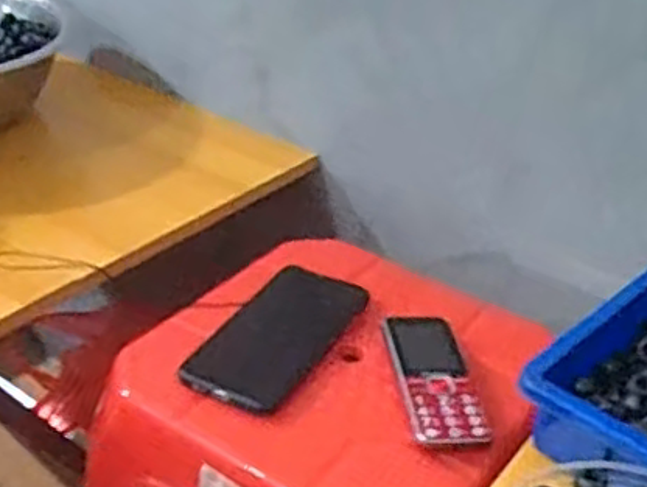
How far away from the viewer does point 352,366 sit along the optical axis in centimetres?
65.4

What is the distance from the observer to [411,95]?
31.10 inches

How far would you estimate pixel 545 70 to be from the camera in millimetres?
700

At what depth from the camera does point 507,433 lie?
59.5 cm

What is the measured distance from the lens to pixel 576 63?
68.7cm

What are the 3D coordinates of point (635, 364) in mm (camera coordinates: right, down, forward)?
(198, 77, 563)

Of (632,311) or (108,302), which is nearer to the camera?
(632,311)

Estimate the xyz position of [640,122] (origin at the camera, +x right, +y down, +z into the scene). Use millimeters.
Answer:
(241, -92, 677)

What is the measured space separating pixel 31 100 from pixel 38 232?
182 millimetres

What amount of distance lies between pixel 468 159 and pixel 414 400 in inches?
10.28

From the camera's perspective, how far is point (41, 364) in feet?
4.24

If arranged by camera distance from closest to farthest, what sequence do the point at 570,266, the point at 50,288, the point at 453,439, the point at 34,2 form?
the point at 453,439 → the point at 50,288 → the point at 570,266 → the point at 34,2

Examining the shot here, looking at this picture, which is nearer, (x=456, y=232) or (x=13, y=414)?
(x=456, y=232)

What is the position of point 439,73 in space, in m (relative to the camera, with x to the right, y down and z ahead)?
(0.098, -0.143, 0.759)

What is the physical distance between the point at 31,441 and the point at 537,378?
37.98 inches

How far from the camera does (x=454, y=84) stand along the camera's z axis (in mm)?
755

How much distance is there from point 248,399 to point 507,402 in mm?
181

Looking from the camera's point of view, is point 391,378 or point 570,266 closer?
point 391,378

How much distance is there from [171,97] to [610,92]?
0.52m

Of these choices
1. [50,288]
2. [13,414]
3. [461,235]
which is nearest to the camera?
[50,288]

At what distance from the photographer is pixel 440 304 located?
0.74 metres

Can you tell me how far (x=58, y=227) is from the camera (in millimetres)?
786

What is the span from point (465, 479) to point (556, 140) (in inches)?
11.49
